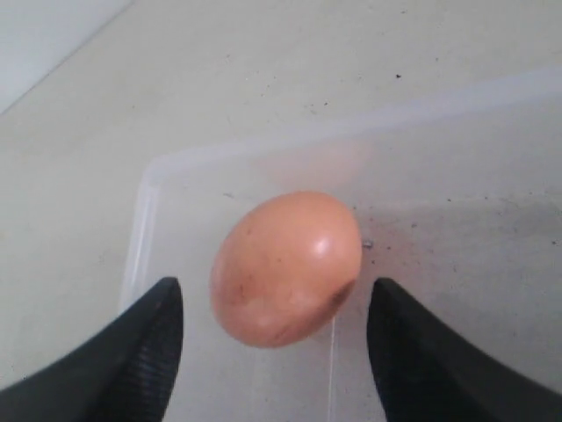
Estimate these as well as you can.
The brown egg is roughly 1.6 inches across.
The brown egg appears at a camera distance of 4.8 inches.
